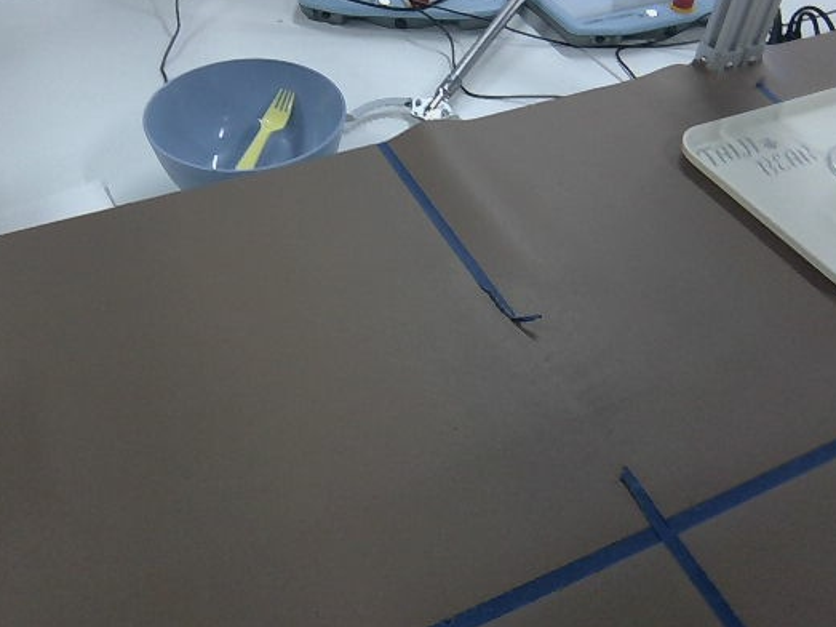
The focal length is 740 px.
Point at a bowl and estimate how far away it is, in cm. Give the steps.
Position in the image: (203, 117)
Endpoints: (148, 138), (339, 92)
Apparent size = sqrt((339 - 148)^2 + (138 - 92)^2) = 196 px
Real size: about 19.4 cm
Depth = focal length * real size / apparent size = 740 * 19.4 / 196 = 73.2 cm
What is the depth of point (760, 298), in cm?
54.6
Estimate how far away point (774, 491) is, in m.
0.436
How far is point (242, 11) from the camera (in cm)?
106.8
